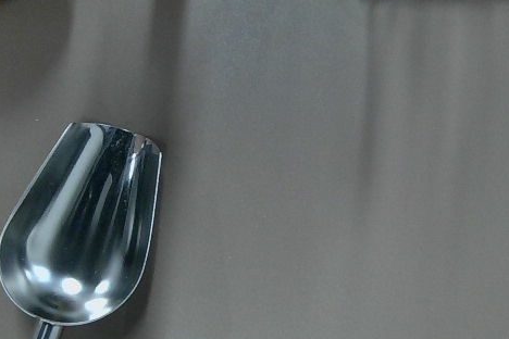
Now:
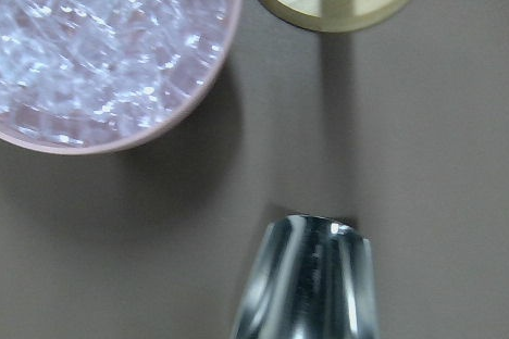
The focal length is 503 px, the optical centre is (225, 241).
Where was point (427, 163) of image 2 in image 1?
[244, 96]
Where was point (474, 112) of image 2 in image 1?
[295, 53]
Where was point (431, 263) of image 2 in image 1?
[235, 194]
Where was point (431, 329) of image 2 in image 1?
[224, 258]
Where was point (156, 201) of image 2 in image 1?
out of view
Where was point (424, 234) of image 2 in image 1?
[233, 165]
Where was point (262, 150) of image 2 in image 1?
[87, 57]
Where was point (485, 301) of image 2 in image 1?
[279, 238]
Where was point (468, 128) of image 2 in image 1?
[287, 68]
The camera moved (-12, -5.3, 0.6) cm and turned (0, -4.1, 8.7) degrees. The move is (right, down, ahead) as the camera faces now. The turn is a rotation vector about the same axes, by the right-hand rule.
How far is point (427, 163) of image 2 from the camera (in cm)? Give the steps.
Same point in image 1: (244, 96)
Lens distortion: small
With the camera's turn undone = (244, 96) rotated by (0, 4.1, -8.7) degrees = (258, 92)
Parallax in x = 258 − 427 = -169 px
Pixels from centre = 258 − 225 = 33 px
Depth = (focal length × move right − pixels from centre × move ahead) / parallax = (503 × (-12) − 33 × 0.6) / (-169) = (-6036 − 19.8) / (-169) = -6055.8 / (-169) = 35.8 cm
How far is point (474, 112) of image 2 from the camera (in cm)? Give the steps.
Same point in image 1: (295, 53)
Lens distortion: small
With the camera's turn undone = (295, 53) rotated by (0, 4.1, -8.7) degrees = (302, 40)
Parallax in x = 302 − 474 = -172 px
Pixels from centre = 302 − 225 = 77 px
Depth = (focal length × move right − pixels from centre × move ahead) / parallax = (503 × (-12) − 77 × 0.6) / (-172) = (-6036 − 46.2) / (-172) = -6082.2 / (-172) = 35.4 cm
